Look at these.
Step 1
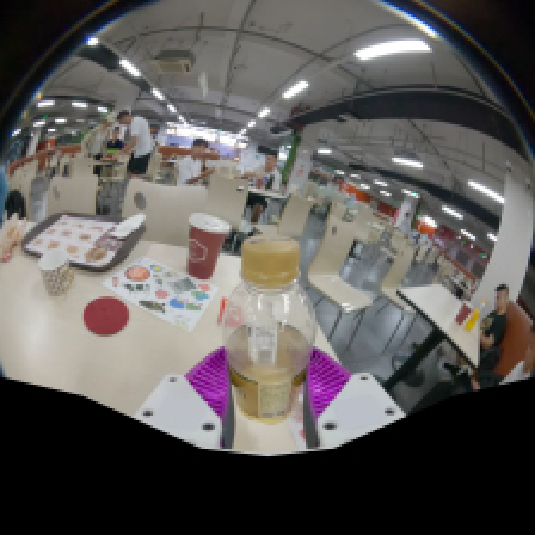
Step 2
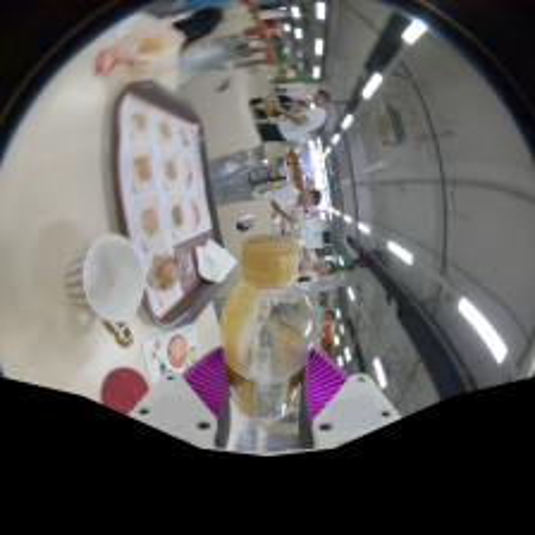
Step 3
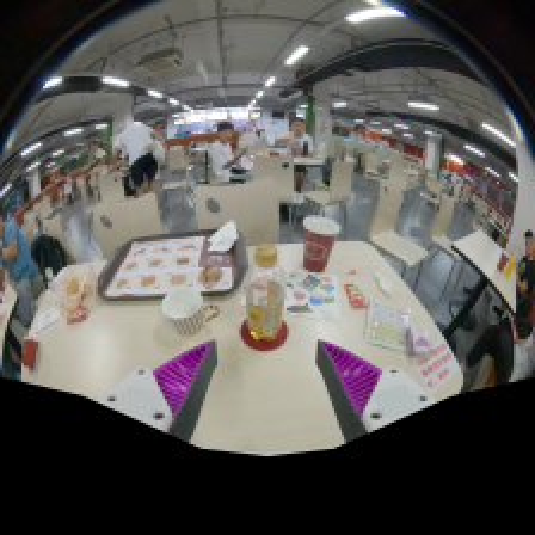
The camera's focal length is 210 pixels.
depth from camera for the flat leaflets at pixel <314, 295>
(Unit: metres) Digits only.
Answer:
0.465
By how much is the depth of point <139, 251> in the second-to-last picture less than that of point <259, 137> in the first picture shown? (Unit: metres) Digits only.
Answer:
6.389
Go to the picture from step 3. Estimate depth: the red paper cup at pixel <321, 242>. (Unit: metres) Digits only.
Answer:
0.468
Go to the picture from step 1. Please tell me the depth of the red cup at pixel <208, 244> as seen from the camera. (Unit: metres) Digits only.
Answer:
0.399
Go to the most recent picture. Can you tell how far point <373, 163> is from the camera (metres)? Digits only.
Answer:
3.832
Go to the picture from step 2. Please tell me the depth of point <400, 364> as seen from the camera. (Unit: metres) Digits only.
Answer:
4.360
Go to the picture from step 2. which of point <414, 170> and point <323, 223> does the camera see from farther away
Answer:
point <323, 223>
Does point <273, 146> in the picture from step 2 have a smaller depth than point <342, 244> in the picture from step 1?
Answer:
no
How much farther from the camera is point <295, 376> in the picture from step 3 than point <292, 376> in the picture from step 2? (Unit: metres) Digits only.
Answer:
0.209
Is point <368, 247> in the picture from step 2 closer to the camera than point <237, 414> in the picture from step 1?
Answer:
no
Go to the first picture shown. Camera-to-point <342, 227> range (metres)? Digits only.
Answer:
1.361
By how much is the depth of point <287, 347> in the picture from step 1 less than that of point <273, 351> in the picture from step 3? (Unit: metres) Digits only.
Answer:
0.255
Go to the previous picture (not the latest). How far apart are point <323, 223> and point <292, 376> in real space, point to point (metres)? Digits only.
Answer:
7.566
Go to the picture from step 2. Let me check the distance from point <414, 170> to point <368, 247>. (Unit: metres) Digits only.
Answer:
3.625
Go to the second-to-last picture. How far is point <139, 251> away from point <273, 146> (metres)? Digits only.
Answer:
3.778
